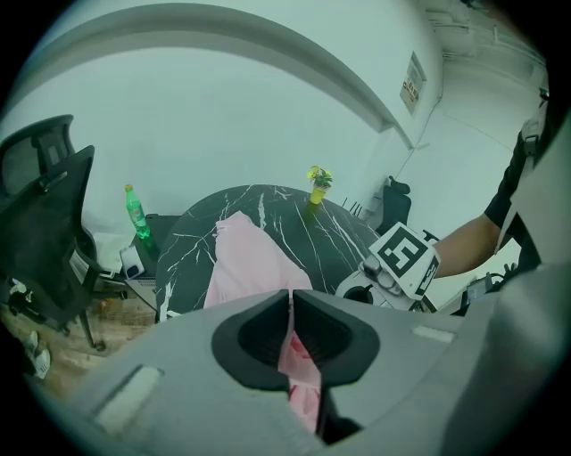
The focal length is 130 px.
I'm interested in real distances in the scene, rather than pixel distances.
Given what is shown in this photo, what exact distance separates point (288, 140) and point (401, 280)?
2.919 ft

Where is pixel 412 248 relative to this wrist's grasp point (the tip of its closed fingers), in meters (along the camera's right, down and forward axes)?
(0.143, -0.024, 0.018)

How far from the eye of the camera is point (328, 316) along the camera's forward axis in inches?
2.52

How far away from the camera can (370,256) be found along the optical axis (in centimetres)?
18.0

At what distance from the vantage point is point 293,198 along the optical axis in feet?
1.97

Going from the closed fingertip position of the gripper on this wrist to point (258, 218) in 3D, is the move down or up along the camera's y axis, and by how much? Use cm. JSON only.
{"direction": "up", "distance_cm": 7.1}

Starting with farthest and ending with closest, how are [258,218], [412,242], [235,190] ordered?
[235,190] → [258,218] → [412,242]

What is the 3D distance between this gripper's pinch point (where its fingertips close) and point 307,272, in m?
0.20

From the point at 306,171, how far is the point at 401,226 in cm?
92.3

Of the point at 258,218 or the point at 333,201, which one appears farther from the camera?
the point at 333,201

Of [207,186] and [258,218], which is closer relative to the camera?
[258,218]

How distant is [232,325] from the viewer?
0.177 ft

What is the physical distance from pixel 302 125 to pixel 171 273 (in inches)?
37.62

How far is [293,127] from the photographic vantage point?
28.56 inches

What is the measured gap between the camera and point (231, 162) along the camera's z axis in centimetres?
70.5

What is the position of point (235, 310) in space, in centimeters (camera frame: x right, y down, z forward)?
(-3.2, 5.2, 6.9)

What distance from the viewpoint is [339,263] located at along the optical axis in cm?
35.4

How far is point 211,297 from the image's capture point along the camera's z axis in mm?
189

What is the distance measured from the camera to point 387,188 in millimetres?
1275

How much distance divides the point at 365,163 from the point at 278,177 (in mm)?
924

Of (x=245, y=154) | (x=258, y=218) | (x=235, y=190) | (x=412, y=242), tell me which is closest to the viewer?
(x=412, y=242)

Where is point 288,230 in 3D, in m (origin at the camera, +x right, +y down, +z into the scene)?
(0.002, 0.018, 0.406)

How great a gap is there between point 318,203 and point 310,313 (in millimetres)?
600

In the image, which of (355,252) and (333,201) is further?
(333,201)

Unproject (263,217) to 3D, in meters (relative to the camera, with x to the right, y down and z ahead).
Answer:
(-0.076, -0.021, 0.417)

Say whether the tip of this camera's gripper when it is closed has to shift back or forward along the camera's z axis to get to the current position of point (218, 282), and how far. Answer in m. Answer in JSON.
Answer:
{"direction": "forward", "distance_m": 0.099}

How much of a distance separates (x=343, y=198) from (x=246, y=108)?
1.21m
